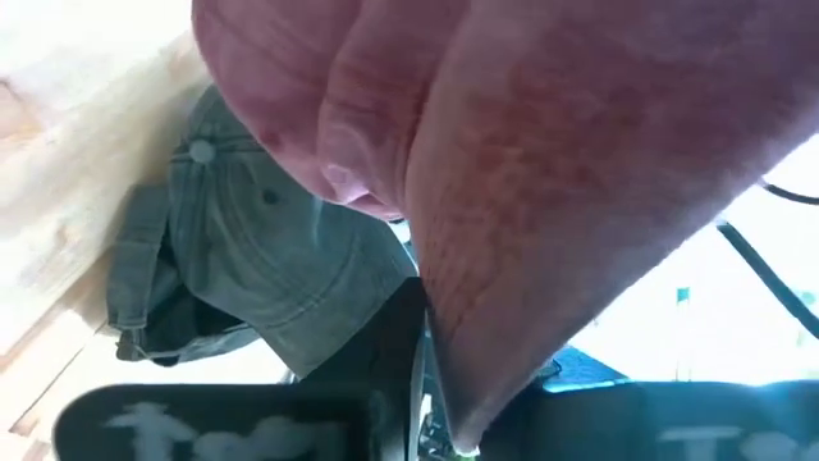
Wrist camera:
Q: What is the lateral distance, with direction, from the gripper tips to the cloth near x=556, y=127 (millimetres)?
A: Close to 19 mm right.
